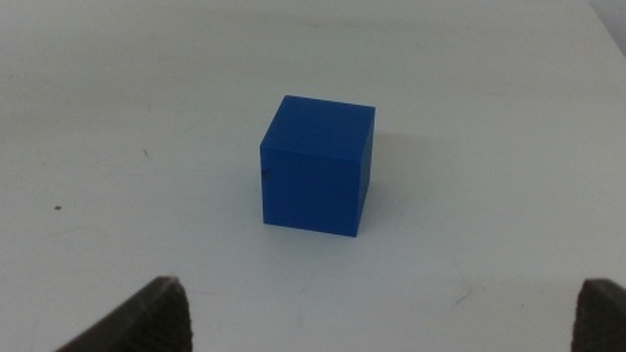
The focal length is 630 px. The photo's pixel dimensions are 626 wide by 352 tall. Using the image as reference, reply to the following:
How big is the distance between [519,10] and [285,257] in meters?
0.392

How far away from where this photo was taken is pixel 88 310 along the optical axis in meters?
0.285

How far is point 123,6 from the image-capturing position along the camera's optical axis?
0.561 metres

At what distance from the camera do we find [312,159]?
0.299 metres

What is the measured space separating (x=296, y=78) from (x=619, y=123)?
8.92 inches

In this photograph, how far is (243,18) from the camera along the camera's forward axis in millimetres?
549

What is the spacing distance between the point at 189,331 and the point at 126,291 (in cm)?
18.7

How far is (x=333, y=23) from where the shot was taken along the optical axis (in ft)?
1.789

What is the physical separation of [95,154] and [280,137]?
133 mm

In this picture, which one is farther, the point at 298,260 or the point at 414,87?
the point at 414,87

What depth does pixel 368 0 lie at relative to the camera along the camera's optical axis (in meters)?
0.590

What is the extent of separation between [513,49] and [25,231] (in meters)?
0.384

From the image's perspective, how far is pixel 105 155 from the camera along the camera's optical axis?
0.379 meters

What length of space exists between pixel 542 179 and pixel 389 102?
12.0 cm

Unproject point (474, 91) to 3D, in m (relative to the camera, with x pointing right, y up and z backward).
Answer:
(0.117, 0.061, -0.452)

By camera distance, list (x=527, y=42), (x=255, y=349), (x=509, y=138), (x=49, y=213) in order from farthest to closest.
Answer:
(x=527, y=42), (x=509, y=138), (x=49, y=213), (x=255, y=349)

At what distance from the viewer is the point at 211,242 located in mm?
321

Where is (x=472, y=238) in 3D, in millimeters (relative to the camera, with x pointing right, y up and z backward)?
(83, -32, -326)

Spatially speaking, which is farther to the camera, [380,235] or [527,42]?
[527,42]

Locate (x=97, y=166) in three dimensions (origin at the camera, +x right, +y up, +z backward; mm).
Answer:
(-124, 5, -369)

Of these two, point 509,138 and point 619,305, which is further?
point 509,138

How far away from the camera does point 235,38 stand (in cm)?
51.6

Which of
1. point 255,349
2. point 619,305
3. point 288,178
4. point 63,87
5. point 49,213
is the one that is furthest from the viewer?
point 63,87
